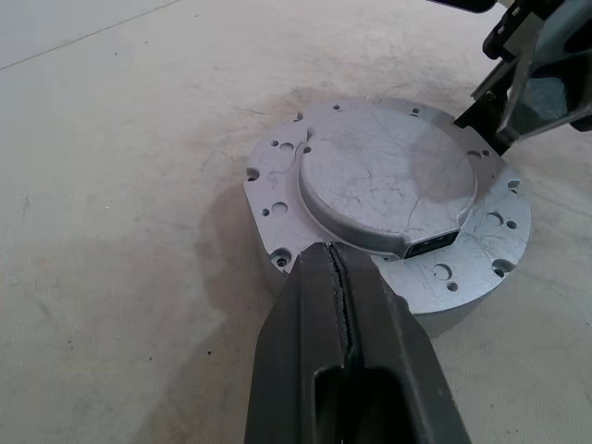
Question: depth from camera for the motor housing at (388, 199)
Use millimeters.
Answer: About 115 mm.

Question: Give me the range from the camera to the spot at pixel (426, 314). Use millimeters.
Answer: The depth is 103 mm.

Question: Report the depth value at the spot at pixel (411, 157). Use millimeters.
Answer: The spot at pixel (411, 157) sits about 126 mm away.

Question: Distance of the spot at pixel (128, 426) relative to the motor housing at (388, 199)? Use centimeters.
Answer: roughly 10.0 cm

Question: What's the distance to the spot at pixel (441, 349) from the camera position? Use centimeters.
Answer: It's 12.1 cm away.

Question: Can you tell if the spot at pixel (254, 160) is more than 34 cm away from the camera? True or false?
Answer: False

